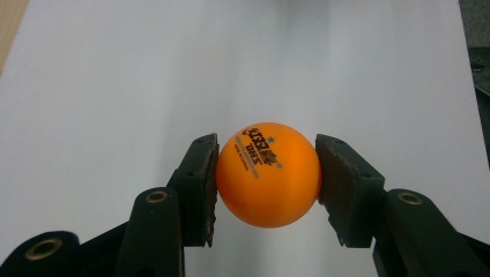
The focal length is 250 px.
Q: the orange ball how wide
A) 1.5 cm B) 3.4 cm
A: B
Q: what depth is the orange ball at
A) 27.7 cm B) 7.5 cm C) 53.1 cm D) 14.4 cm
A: B
